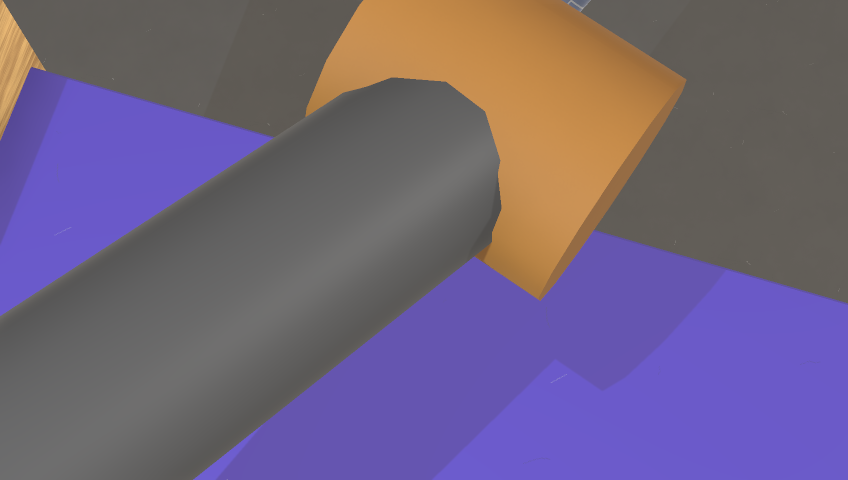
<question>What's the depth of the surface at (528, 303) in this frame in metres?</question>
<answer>1.016 m, roughly.</answer>
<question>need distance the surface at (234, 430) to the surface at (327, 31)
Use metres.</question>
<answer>Roughly 1.337 m in a straight line.</answer>
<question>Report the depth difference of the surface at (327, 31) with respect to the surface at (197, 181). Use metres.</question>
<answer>0.699 m, approximately.</answer>
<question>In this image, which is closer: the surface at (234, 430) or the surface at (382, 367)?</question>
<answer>Looks like the surface at (234, 430).</answer>
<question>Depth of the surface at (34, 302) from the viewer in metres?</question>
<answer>Looks like 0.431 m.</answer>
